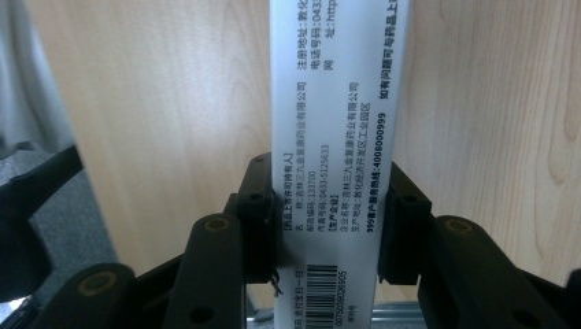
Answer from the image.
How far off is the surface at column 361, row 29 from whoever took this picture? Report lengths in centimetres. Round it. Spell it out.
seven centimetres

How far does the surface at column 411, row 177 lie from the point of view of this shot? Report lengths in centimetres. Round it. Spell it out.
twenty-two centimetres

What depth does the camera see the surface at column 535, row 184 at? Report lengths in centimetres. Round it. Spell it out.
twenty-two centimetres

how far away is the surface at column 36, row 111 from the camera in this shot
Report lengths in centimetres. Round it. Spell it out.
twenty-six centimetres

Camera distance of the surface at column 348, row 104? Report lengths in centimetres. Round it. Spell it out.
seven centimetres

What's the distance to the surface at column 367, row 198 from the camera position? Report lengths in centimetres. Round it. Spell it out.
eight centimetres

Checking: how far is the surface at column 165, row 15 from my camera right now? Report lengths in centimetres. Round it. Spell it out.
eighteen centimetres

